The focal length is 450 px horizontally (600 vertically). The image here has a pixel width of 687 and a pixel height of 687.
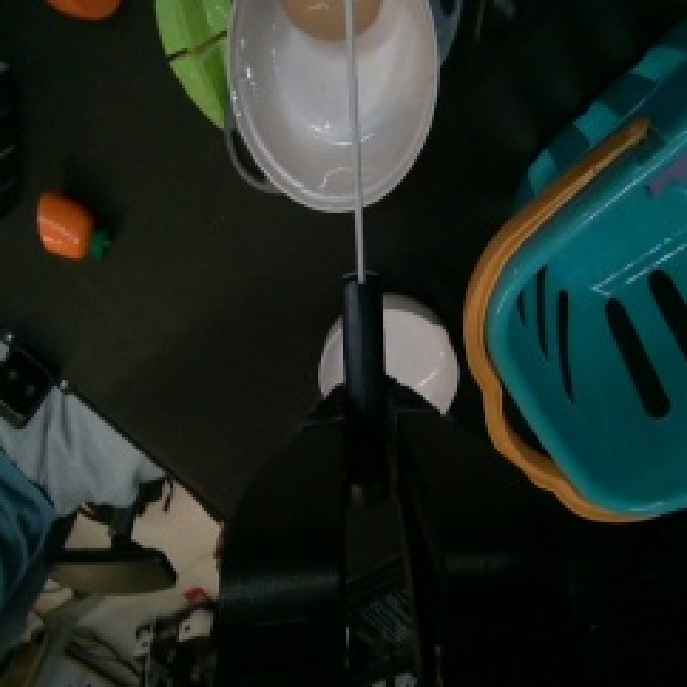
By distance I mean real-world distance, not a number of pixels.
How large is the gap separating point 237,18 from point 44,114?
19.0 centimetres

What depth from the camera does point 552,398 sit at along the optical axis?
0.273 metres

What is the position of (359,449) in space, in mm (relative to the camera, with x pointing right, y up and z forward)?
(4, -22, 124)

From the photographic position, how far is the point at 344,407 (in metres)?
0.121

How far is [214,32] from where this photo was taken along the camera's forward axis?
257 mm

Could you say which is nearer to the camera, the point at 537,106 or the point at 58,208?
the point at 537,106

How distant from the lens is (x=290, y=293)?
380 mm

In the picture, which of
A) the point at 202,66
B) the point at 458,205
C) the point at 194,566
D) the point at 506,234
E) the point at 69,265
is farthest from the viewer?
the point at 194,566

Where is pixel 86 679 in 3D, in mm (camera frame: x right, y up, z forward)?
(-1419, -1393, 2426)

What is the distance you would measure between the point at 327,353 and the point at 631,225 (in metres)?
0.236

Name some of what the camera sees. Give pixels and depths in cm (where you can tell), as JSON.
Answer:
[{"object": "white bowl", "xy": [333, 86], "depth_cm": 29.6}, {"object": "blade", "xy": [359, 177]}]

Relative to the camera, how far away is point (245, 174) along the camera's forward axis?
0.283m

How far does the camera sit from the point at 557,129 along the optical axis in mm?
294

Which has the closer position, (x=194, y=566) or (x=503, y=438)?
(x=503, y=438)

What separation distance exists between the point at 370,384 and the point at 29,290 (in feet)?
1.364

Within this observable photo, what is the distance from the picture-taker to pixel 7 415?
42.7cm

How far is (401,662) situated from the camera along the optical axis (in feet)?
2.242

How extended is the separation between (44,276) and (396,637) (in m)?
0.582
